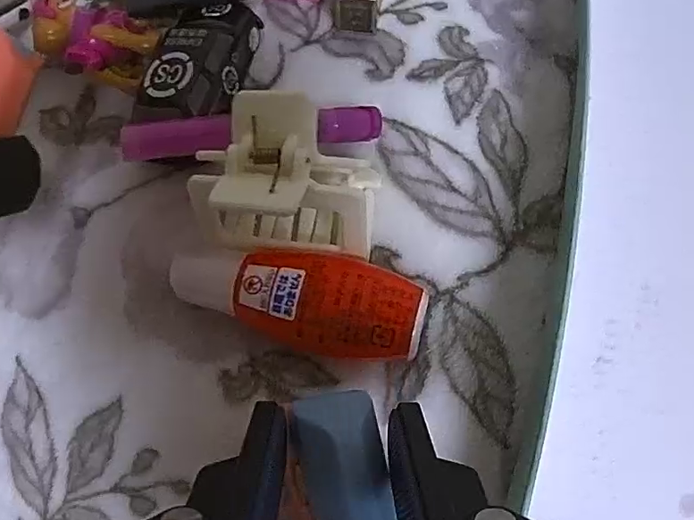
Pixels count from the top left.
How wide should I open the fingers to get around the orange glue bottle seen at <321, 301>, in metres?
In reality, the orange glue bottle seen at <321, 301> is 0.026 m wide.
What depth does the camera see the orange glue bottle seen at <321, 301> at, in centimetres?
The range from the camera to the orange glue bottle seen at <321, 301> is 14.7 cm.
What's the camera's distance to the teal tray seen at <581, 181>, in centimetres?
Seen from the camera, the teal tray seen at <581, 181> lies at a depth of 14.0 cm.
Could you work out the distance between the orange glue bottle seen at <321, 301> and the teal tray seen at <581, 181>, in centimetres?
The Euclidean distance from the orange glue bottle seen at <321, 301> to the teal tray seen at <581, 181> measures 7.9 cm.
